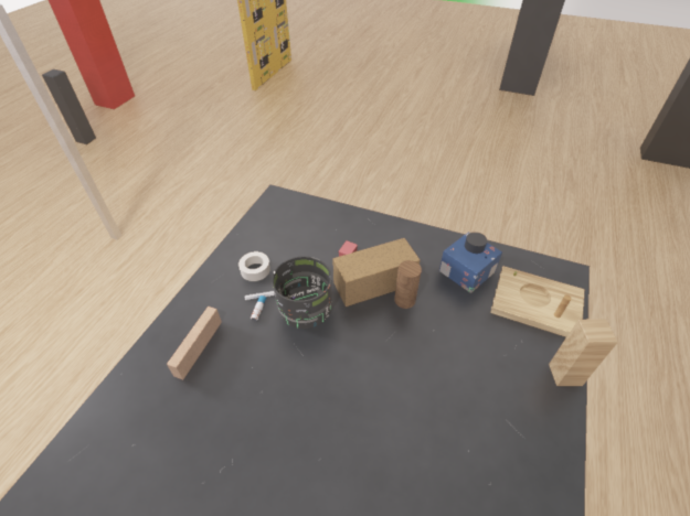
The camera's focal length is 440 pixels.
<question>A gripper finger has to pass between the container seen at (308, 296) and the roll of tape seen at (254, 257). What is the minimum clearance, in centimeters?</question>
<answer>5.1cm</answer>
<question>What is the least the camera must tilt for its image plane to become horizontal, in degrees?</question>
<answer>43°</answer>
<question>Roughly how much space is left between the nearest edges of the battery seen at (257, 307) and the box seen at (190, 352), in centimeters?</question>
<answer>4.5cm</answer>
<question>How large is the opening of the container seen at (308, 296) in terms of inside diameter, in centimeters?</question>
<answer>8.4cm</answer>
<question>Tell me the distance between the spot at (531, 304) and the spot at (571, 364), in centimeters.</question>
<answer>14.4cm</answer>
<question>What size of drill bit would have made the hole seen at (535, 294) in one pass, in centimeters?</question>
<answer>4.7cm</answer>
